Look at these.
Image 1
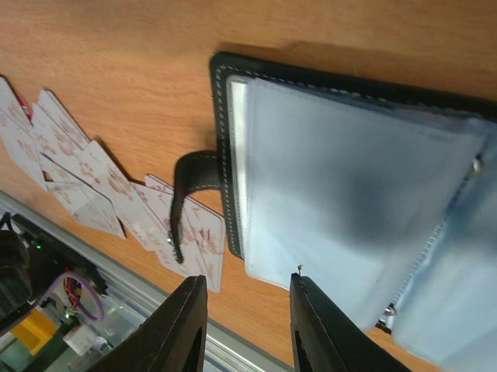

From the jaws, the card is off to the left as seen in the photo.
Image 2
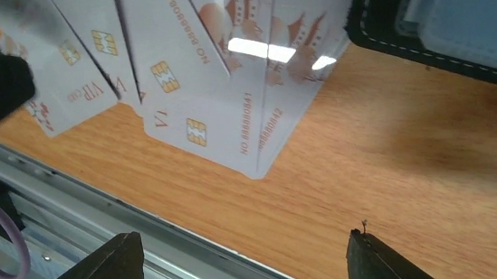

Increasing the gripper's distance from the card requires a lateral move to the right.
